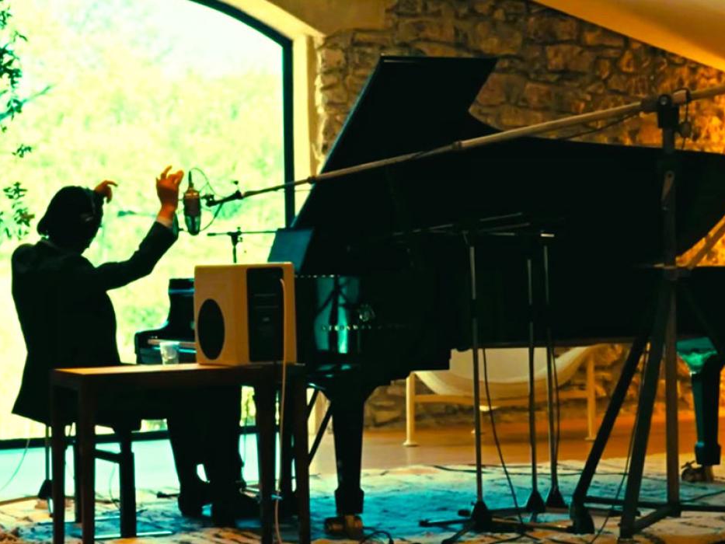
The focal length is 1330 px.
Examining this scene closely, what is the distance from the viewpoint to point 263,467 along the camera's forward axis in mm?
3596

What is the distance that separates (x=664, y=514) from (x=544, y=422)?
463 centimetres

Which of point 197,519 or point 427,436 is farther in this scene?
point 427,436

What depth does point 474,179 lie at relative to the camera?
4640mm

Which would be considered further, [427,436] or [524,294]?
[427,436]

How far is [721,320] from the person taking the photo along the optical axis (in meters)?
5.05

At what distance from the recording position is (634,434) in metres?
3.66

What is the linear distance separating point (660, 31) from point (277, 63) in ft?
8.20

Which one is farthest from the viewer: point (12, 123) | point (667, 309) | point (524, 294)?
point (12, 123)

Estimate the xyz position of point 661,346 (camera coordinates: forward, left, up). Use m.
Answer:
(3.58, -0.80, -0.20)

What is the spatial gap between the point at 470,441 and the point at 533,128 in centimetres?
413

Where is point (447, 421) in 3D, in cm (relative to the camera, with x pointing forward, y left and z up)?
(814, -52, -91)

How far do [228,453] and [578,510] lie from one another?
4.13 ft

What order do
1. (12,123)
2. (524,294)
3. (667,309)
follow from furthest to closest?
(12,123)
(524,294)
(667,309)

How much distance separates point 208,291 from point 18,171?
395cm

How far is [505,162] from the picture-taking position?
471cm

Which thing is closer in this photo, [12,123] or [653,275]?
[653,275]

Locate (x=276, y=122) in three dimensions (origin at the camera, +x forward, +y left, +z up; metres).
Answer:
(8.15, 0.53, 0.92)

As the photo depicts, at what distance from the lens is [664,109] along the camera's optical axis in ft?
11.2

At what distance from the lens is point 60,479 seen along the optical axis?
368cm

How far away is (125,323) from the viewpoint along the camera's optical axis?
305 inches

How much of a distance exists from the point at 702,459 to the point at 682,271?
6.91ft

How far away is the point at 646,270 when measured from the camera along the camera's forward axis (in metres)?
4.72
